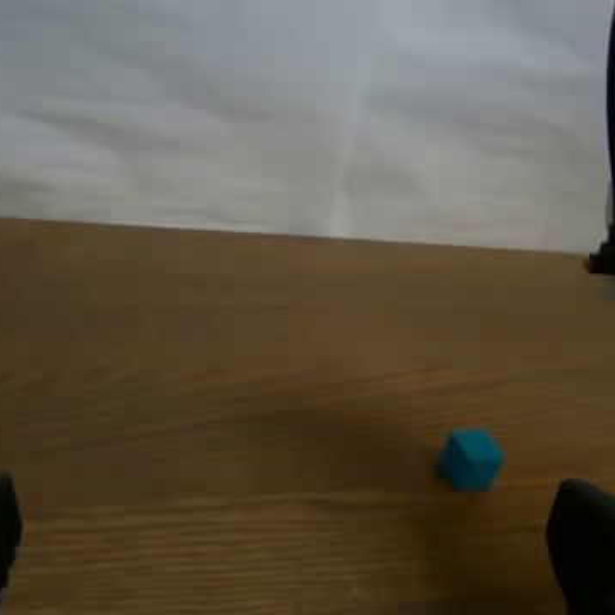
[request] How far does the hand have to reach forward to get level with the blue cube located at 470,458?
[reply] 20.1 cm.
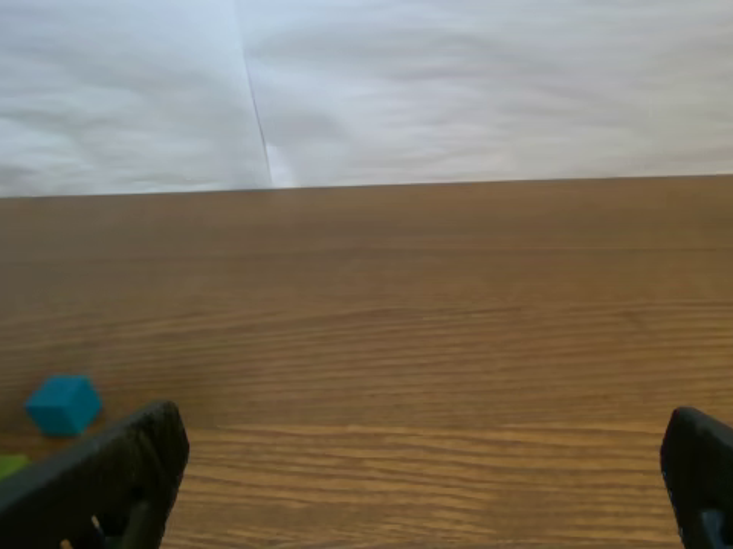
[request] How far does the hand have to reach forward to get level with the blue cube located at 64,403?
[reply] 15.9 cm.
